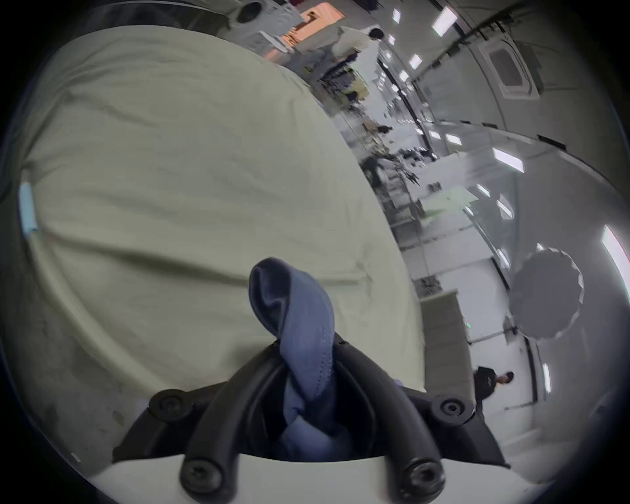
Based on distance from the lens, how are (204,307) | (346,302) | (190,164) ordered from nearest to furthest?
(204,307)
(190,164)
(346,302)

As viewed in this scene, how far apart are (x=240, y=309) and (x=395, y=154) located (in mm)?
4495

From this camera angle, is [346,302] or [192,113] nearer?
[192,113]

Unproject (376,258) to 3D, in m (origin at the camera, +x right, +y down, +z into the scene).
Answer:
(0.195, 0.017, 0.571)

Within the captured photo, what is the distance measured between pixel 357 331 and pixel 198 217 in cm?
32.1

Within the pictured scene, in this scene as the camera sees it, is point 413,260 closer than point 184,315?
No

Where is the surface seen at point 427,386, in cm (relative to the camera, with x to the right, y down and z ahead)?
(74.7, 89.4, 88.5)

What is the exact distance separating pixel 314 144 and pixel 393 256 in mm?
593

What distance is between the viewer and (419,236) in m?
3.708

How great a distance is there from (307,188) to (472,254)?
11.150 feet

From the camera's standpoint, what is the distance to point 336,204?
1.430 ft

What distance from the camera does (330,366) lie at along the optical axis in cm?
7.1

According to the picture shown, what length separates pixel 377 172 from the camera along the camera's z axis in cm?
361.5

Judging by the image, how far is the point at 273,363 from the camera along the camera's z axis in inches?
2.88

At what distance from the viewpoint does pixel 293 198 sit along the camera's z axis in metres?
0.296

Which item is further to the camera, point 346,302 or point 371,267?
point 371,267

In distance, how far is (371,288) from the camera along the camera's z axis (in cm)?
45.2

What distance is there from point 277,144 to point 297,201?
0.125m

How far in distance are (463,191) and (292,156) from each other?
4739 mm

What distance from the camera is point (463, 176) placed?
14.741 ft

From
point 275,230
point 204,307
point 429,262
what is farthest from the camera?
point 429,262

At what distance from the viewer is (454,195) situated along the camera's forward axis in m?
3.408

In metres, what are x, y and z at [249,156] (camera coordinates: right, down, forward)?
(-0.095, -0.140, 0.238)
